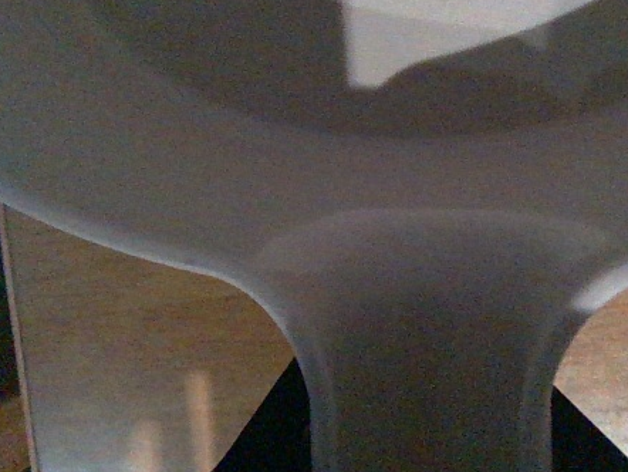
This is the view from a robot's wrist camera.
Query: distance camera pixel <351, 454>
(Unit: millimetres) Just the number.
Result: 69
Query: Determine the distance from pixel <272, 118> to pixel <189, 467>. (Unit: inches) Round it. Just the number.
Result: 3
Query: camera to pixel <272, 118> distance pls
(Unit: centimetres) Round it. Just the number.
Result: 12
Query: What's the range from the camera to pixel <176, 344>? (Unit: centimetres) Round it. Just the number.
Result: 14
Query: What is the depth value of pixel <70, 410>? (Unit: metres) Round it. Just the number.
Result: 0.15
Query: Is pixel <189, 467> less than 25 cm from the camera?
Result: yes
